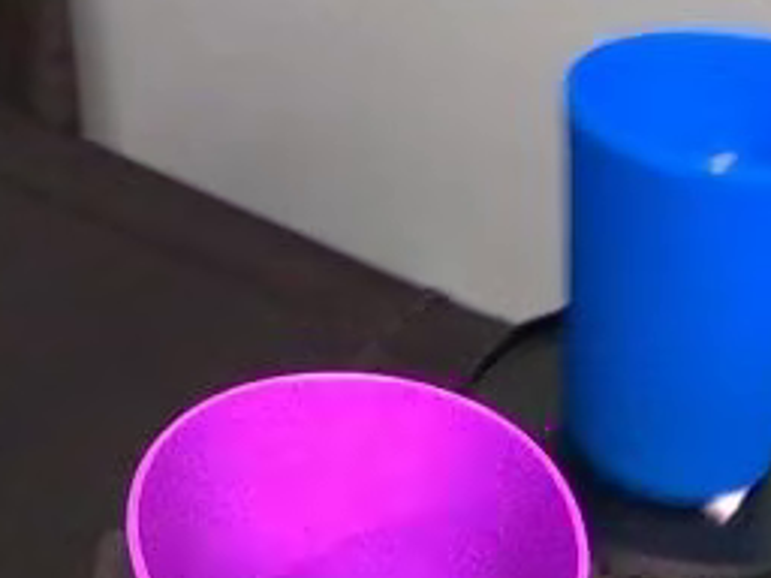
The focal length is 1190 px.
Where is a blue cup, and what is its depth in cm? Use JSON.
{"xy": [721, 227], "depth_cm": 19.9}
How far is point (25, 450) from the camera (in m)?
0.395
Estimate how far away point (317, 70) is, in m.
0.843
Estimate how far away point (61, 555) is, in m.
0.355
